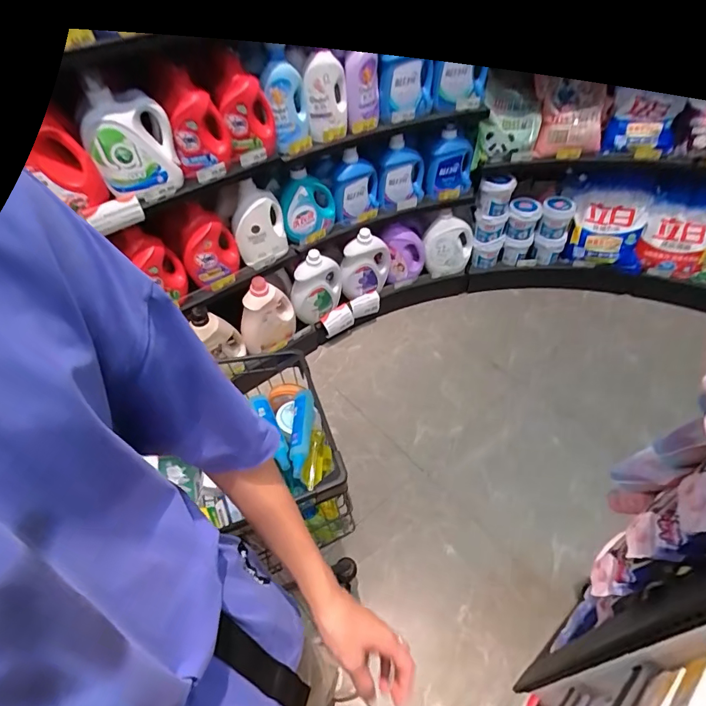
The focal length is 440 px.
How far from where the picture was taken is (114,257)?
287 mm

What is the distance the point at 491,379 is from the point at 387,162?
0.971 m

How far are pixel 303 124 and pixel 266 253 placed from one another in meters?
0.452

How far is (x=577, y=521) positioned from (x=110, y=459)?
149.0cm

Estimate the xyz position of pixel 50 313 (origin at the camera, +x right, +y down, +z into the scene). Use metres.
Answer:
(-0.167, -0.022, 0.241)

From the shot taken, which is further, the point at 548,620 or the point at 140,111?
the point at 548,620

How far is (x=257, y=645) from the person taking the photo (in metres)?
0.454

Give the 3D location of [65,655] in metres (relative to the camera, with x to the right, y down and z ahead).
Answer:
(-0.155, 0.163, 0.236)

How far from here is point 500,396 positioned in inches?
69.76

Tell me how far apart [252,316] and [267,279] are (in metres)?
0.166

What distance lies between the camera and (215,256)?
4.776 ft

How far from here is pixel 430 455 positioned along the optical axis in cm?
163.1

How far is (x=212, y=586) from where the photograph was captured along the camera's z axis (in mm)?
373

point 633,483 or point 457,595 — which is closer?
point 633,483

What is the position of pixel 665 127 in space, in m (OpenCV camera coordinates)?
(1.224, -0.882, 1.710)

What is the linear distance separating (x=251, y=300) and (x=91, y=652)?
143.7 centimetres

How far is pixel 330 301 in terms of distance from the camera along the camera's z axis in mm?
1895

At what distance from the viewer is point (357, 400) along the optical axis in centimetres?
186.8

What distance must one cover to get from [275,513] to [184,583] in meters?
0.121

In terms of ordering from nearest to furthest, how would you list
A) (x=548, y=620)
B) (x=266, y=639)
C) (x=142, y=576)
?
(x=142, y=576), (x=266, y=639), (x=548, y=620)

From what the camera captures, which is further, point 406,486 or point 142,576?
point 406,486

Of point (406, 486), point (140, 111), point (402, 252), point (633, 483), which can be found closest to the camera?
point (633, 483)

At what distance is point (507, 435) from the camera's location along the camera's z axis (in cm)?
163.1
